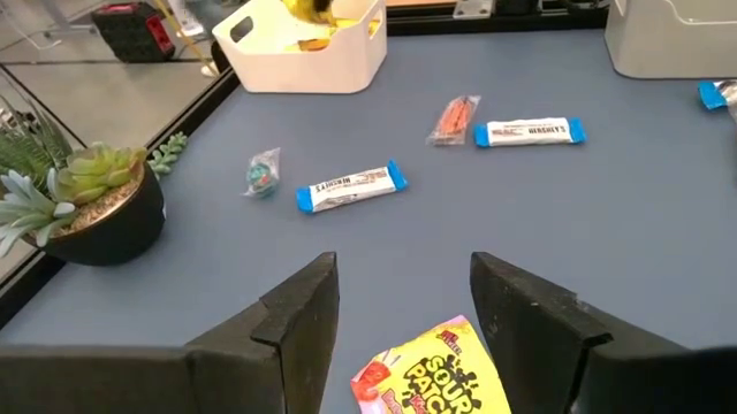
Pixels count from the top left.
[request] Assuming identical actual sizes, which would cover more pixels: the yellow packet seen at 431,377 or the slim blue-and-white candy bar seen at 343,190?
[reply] the yellow packet
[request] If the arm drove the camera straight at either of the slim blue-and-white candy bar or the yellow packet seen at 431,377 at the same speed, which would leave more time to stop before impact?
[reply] the slim blue-and-white candy bar
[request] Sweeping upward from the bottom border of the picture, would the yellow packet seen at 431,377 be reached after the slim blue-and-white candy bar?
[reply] no
